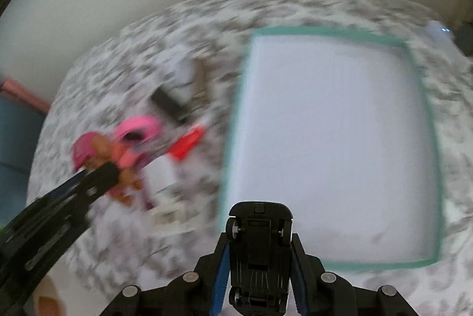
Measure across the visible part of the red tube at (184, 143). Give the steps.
Real span ≈ 5.2 cm
Edges: (172, 158), (201, 125)
Apparent span = √((201 - 172)² + (158 - 125)²) = 44 px
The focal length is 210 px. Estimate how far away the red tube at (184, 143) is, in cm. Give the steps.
Depth = focal length · real span / apparent span = 210 · 5.2 / 44 = 24.8 cm
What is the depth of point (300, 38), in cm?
23.7
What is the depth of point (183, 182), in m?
0.242
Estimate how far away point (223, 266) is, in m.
0.085
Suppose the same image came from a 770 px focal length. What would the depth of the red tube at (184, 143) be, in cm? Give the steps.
Depth = focal length · real span / apparent span = 770 · 5.2 / 44 = 91.0 cm
